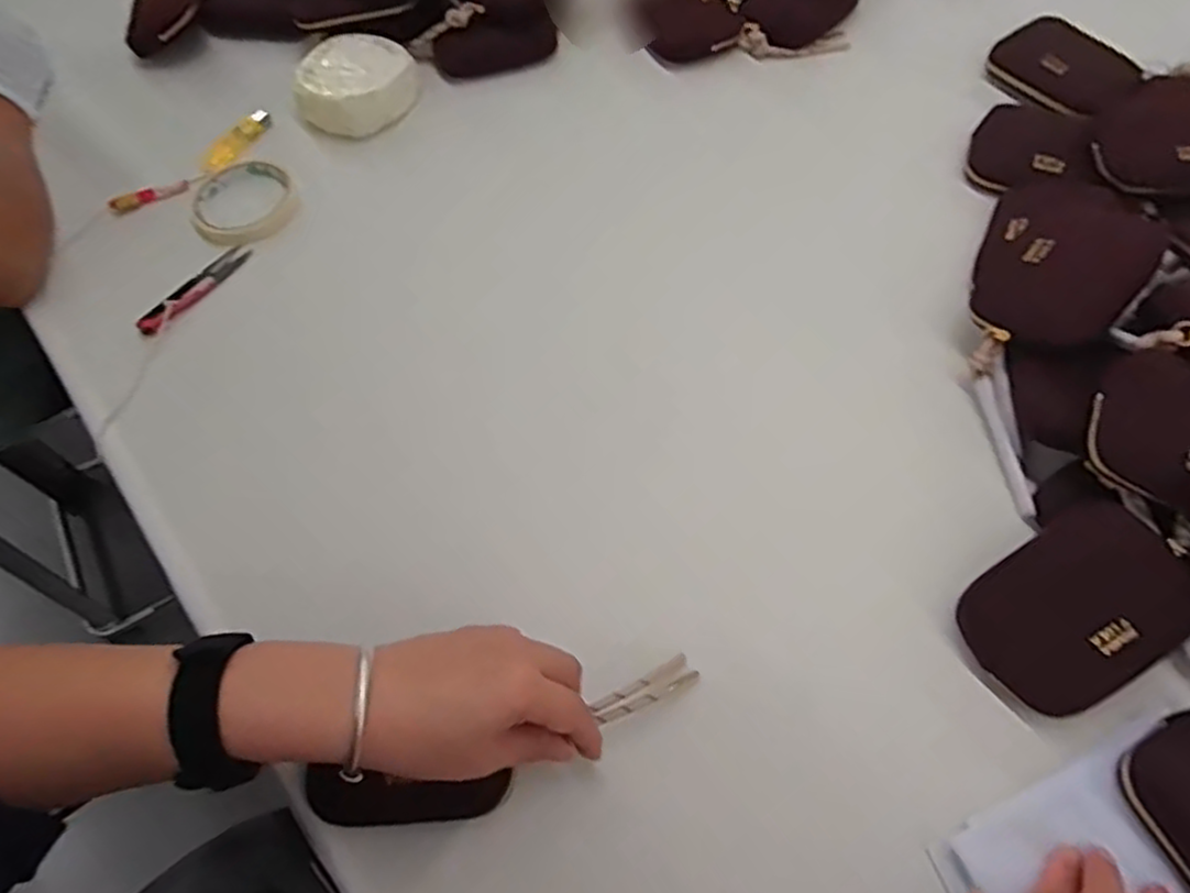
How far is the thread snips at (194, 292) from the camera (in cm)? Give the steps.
Endpoints: (139, 332), (249, 248)
Physical size ~ 11.2 cm
Size in pixels = sqrt((249 - 139)**2 + (332 - 248)**2) = 138 px
Focal length ~ 740 px
Depth = focal length * physical size / size in pixels = 740 * 11.2 / 138 = 60.1 cm
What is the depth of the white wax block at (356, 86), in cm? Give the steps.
Endpoints: (292, 86), (420, 86)
Physical size ~ 11.9 cm
Size in pixels = 420 - 292 = 128 px
Depth = focal length * physical size / size in pixels = 740 * 11.9 / 128 = 68.8 cm
